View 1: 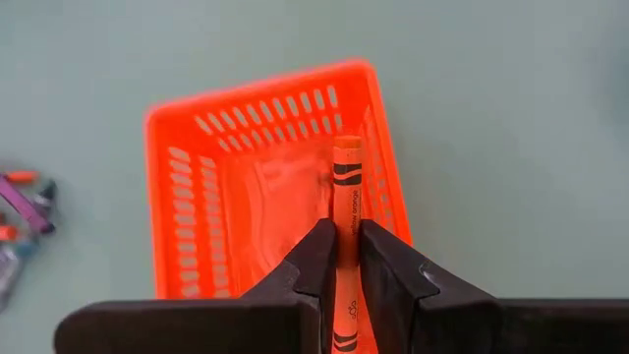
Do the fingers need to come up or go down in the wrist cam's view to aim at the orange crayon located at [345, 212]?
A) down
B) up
B
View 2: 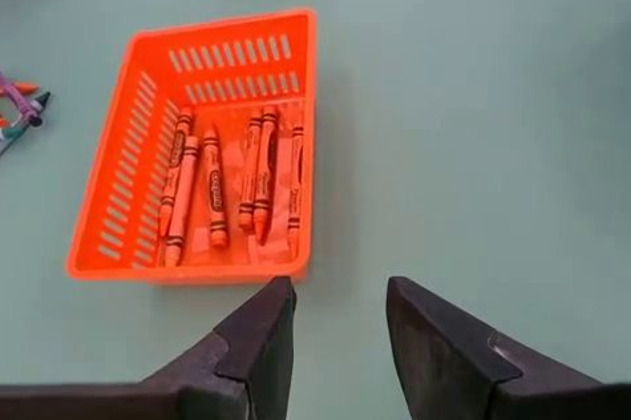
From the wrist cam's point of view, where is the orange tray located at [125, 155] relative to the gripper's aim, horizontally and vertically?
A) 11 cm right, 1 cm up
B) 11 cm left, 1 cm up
B
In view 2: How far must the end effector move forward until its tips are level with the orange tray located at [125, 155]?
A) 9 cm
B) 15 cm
B
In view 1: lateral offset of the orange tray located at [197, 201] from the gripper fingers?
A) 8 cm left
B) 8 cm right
A
